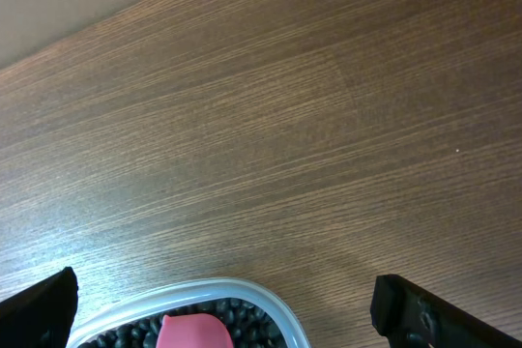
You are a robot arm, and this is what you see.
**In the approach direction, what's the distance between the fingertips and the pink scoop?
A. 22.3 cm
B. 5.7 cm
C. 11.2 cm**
B.

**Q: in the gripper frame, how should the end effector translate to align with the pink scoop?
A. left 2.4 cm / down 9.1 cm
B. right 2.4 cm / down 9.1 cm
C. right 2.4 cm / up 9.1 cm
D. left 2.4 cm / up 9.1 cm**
A.

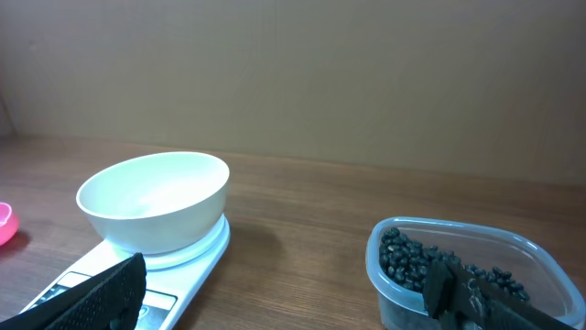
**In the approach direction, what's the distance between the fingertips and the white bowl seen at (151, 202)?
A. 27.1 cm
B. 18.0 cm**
A.

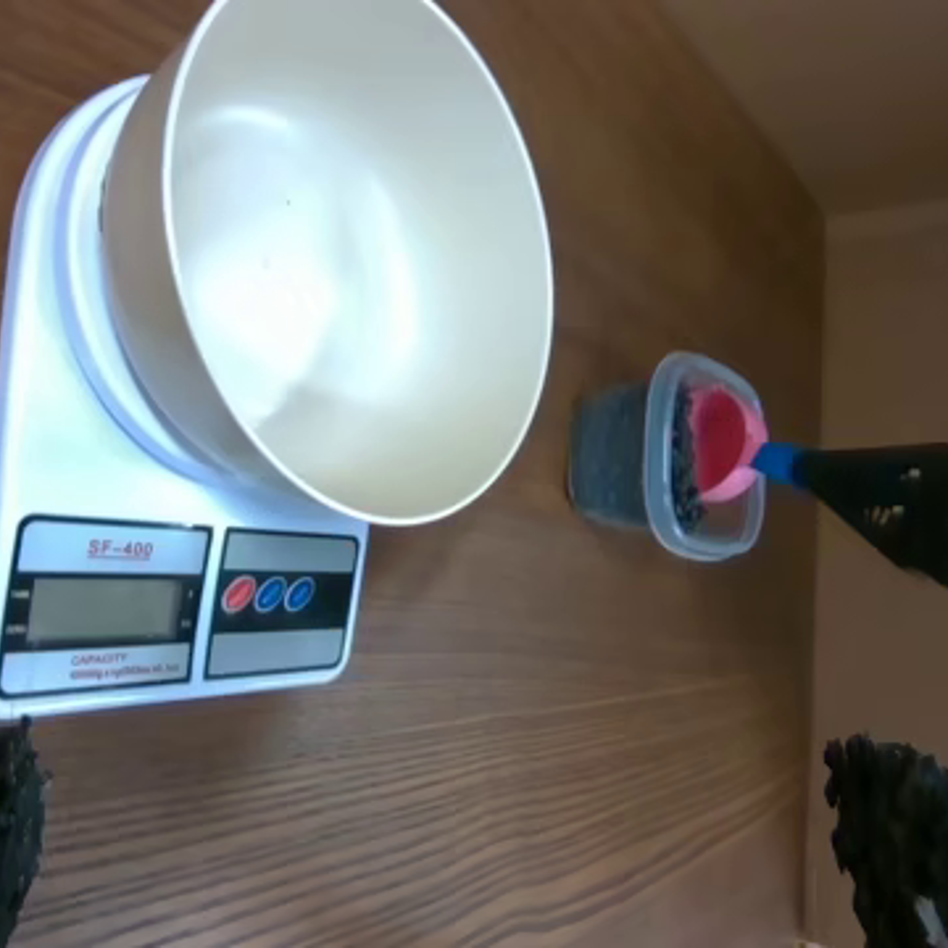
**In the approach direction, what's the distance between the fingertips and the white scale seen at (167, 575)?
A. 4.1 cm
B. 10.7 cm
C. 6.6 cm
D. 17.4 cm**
D.

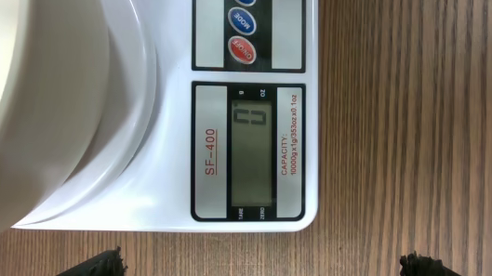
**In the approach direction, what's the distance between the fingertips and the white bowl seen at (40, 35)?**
0.5 cm

